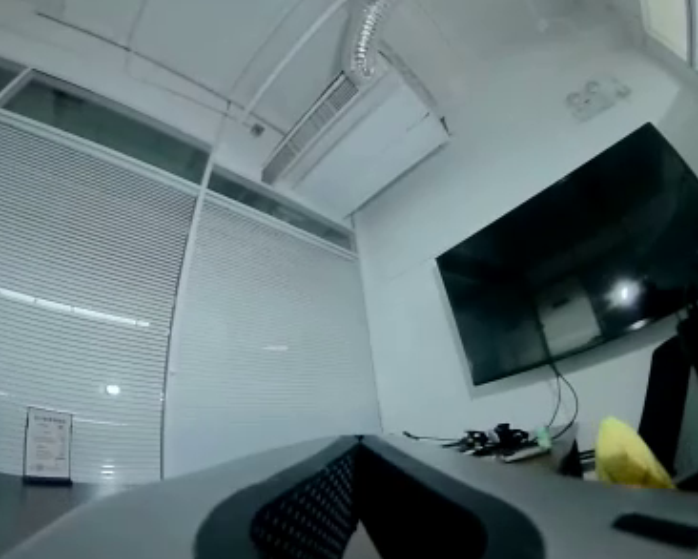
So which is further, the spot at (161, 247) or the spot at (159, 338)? spot at (161, 247)
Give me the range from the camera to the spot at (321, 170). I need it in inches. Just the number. 79.0
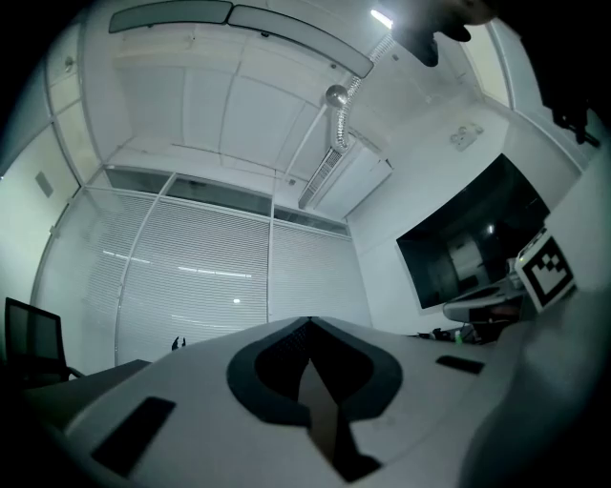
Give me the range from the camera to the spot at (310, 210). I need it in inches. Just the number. 82.4
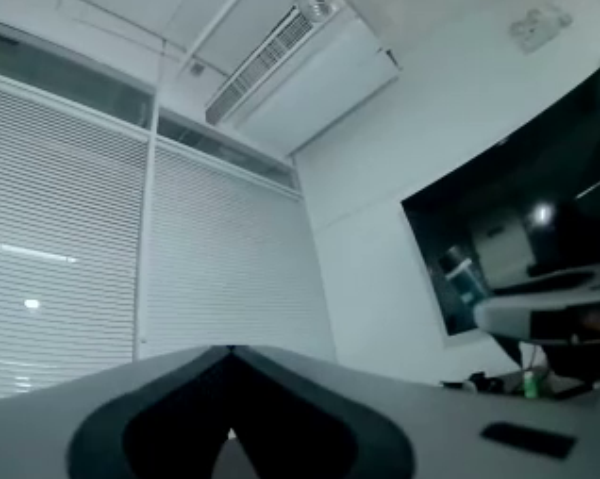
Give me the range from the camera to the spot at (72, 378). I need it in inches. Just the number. 28.7
